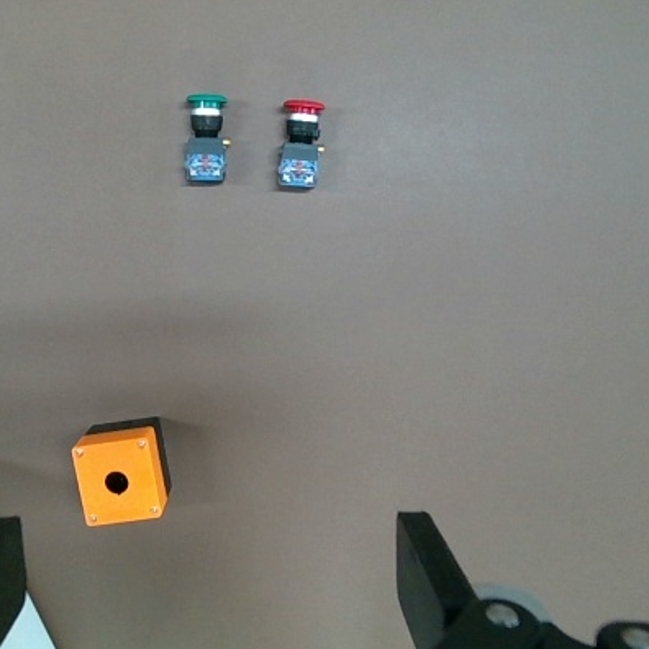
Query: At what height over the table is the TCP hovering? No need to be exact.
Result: 461 mm
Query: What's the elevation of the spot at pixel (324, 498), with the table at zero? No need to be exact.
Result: 0 mm
